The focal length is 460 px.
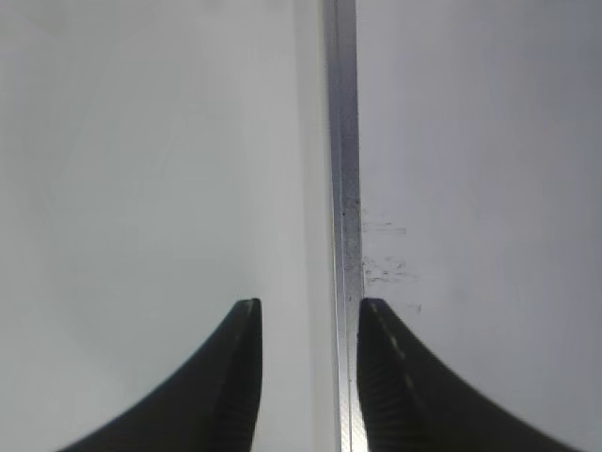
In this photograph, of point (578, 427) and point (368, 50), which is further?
point (578, 427)

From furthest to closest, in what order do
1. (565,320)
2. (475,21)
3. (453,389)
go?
1. (565,320)
2. (475,21)
3. (453,389)

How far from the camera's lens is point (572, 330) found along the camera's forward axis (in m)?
0.278

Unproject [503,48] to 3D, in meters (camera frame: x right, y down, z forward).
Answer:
(0.111, -0.089, 0.255)

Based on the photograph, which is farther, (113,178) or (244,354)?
(113,178)

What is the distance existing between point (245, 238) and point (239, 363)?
7.61 inches

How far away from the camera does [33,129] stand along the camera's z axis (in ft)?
0.884

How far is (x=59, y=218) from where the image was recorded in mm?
277

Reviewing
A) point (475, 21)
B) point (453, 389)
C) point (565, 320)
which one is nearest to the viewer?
point (453, 389)

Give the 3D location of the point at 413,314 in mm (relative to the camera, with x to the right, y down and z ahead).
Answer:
(67, 62, 277)

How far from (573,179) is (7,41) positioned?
32.9 cm

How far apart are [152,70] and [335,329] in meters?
0.186

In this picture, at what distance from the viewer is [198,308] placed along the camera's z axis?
0.284 m

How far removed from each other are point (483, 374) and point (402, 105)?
16.8cm

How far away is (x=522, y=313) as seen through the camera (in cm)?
27.7

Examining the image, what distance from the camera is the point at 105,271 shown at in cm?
28.1

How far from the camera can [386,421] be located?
0.088 metres

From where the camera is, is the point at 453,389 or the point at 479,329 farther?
the point at 479,329

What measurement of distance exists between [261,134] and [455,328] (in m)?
0.163

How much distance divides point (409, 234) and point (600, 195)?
110mm

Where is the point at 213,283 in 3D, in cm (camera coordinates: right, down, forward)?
(-5.4, 4.5, 28.2)

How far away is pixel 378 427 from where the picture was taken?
95mm

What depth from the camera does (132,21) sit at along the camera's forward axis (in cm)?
26.1
